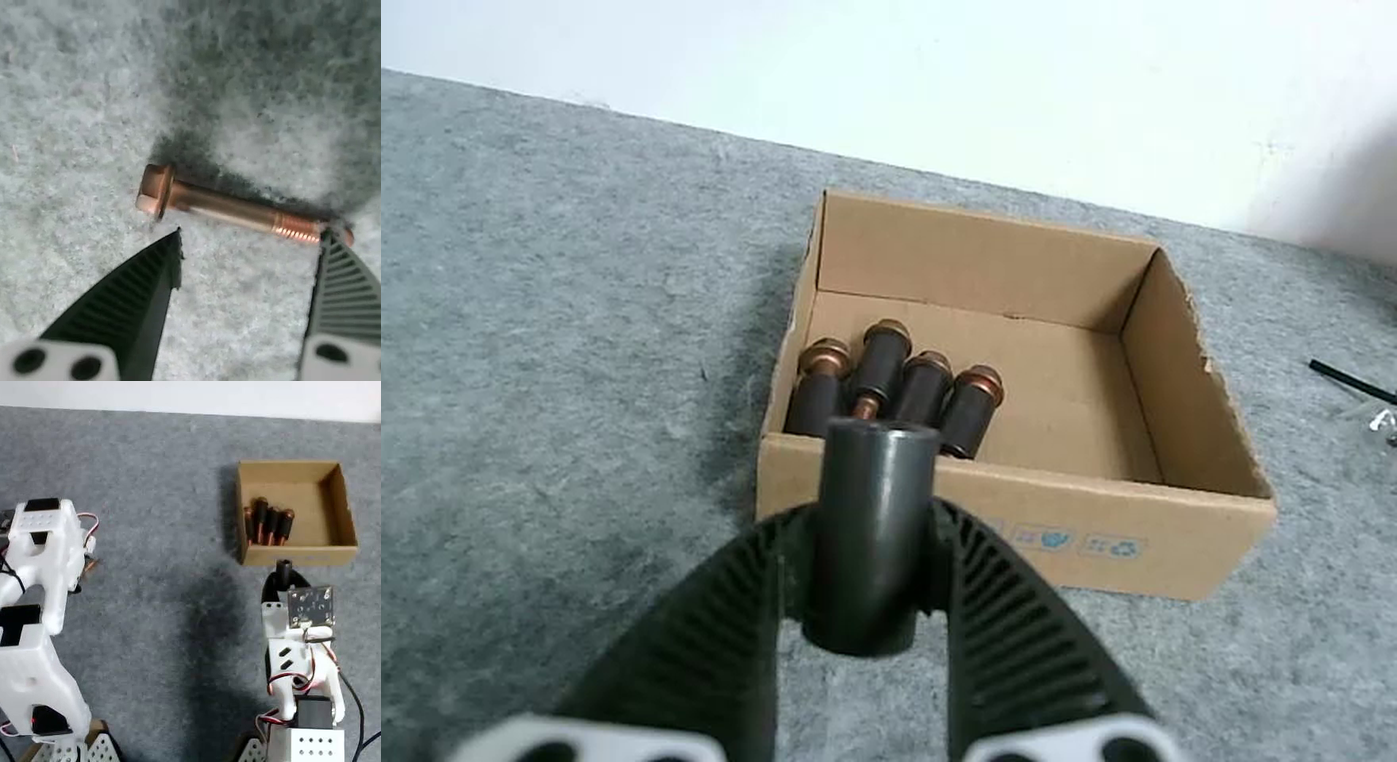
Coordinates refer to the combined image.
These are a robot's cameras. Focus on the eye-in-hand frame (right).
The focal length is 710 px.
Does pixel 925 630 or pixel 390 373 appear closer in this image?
pixel 925 630

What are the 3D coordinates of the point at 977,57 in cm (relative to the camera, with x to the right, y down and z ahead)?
(3.9, -18.1, 40.1)

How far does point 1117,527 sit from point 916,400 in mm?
87

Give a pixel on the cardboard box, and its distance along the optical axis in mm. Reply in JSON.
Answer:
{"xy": [993, 506], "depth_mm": 203}

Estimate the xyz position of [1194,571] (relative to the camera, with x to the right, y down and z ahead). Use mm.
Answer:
(91, 60, 228)

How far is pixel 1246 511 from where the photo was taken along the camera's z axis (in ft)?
0.678

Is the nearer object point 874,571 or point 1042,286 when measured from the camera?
point 874,571

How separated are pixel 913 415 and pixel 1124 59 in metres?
0.263

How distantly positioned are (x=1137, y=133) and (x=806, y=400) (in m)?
0.286

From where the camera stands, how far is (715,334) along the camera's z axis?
0.981 ft

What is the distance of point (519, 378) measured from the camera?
26.2 centimetres

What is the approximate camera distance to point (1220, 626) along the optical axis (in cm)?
23.5

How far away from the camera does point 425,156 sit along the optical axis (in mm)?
359

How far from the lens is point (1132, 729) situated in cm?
7.3

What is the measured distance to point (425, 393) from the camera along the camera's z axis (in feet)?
0.819

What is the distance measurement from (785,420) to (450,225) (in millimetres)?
196

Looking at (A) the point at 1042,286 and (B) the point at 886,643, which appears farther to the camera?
(A) the point at 1042,286

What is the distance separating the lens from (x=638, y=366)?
277 mm
